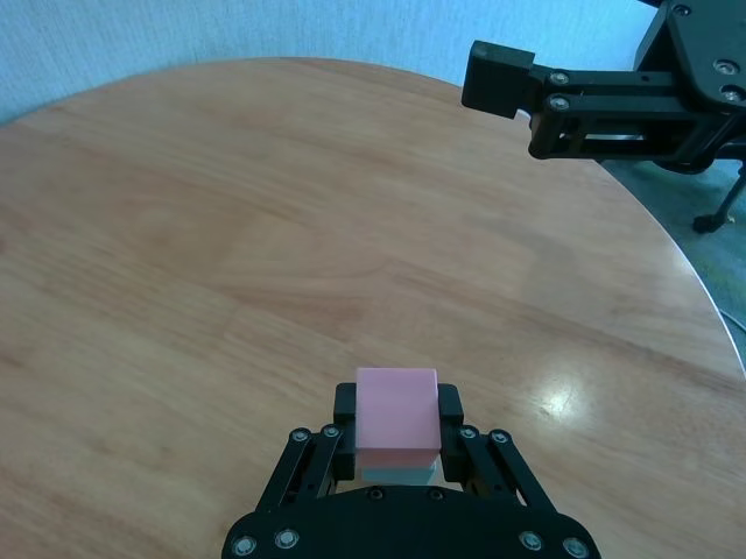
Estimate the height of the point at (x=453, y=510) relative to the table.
about 13.0 centimeters
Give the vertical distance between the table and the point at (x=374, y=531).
about 13.2 centimeters
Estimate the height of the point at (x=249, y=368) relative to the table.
about 0.0 centimeters
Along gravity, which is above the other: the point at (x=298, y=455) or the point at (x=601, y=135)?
the point at (x=601, y=135)
